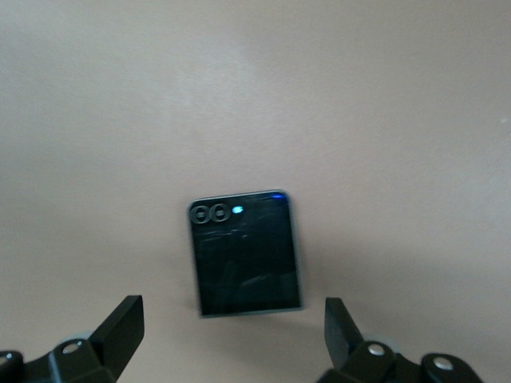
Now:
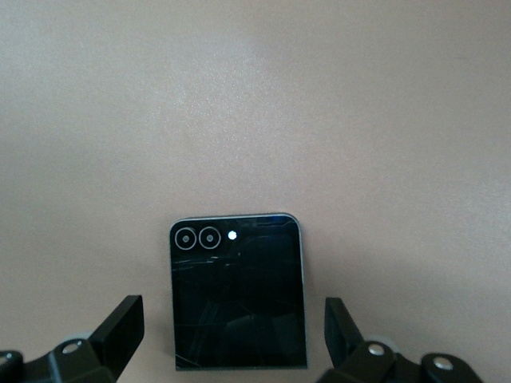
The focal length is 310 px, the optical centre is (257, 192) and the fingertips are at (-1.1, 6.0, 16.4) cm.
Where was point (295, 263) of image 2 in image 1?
[288, 229]
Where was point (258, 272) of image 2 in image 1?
[260, 239]
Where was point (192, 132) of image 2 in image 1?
[198, 129]
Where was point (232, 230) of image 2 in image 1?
[236, 206]
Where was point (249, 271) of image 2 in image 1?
[252, 238]
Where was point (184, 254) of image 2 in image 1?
[200, 226]
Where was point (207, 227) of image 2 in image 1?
[217, 205]
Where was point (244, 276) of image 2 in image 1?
[249, 242]
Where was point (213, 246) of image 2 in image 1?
[222, 219]
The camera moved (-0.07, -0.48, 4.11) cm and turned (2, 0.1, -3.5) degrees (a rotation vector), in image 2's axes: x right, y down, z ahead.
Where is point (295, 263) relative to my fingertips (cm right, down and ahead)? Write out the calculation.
Same point in image 1: (288, 229)
Lens distortion: small
With the camera's turn undone = (288, 229) rotated by (-2, -0.1, 3.5) degrees = (285, 242)
Parallax in y = 242 - 263 = -21 px
Pixels from centre = 242 - 192 = 50 px
Depth = (focal length · move down - pixels from centre · move ahead) / parallax = (310 · (-0.48) - 50 · 4.11) / (-21) = (-148.8 - 205.5) / (-21) = -354.3 / (-21) = 16.9 cm
Right of the camera = (x - centre x) · depth / focal length = (295 - 257) · 16.9 / 310 = 2.1 cm
Down from the camera = (y - centre y) · depth / focal length = (263 - 192) · 16.9 / 310 = 3.9 cm
Offset = (right, down, depth) - fingertips = (2.1, 3.9, 16.9) - (-1.1, 6.0, 16.4) = (3.2, -2.1, 0.5) cm
Between the fingers? no
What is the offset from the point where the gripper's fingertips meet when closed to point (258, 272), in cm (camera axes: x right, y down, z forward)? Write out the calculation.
Same point in image 1: (260, 239)
Lens distortion: small
With the camera's turn undone = (260, 239) rotated by (-2, -0.1, 3.5) degrees = (256, 250)
Parallax in y = 250 - 272 = -22 px
Pixels from centre = 250 - 192 = 58 px
Depth = (focal length · move down - pixels from centre · move ahead) / parallax = (310 · (-0.48) - 58 · 4.11) / (-22) = (-148.8 - 238.38) / (-22) = -387.18 / (-22) = 17.6 cm
Right of the camera = (x - centre x) · depth / focal length = (258 - 257) · 17.6 / 310 = 0.1 cm
Down from the camera = (y - centre y) · depth / focal length = (272 - 192) · 17.6 / 310 = 4.5 cm
Offset = (right, down, depth) - fingertips = (0.1, 4.5, 17.6) - (-1.1, 6.0, 16.4) = (1.2, -1.5, 1.2) cm
Between the fingers? maybe
